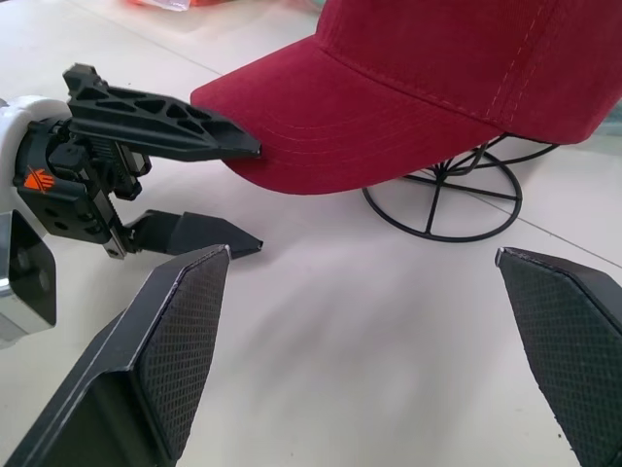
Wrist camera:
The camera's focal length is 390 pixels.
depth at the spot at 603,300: 0.067 m
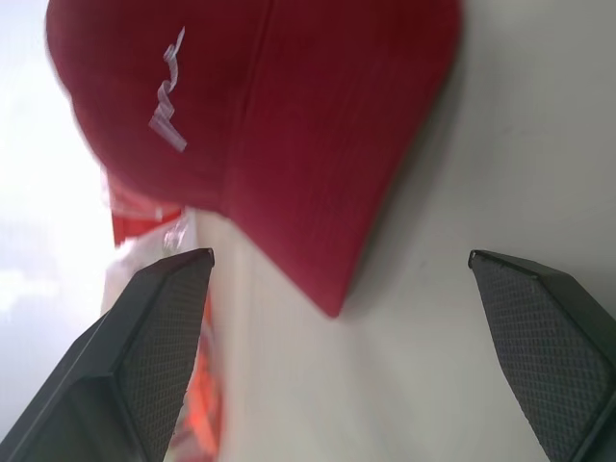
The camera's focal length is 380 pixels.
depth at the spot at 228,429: 0.385 m
